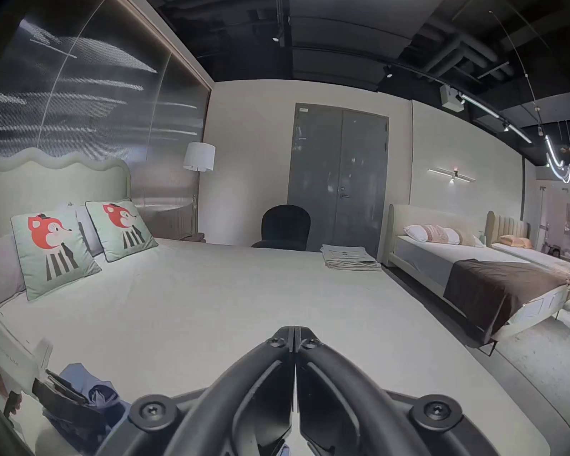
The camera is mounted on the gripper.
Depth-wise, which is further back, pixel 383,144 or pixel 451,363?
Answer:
Pixel 383,144.
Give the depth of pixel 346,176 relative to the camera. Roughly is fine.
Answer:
~278cm.
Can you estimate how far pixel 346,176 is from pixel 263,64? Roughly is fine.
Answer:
~228cm.
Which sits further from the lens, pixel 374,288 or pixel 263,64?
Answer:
Pixel 263,64.
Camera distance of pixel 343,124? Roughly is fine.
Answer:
~267cm.
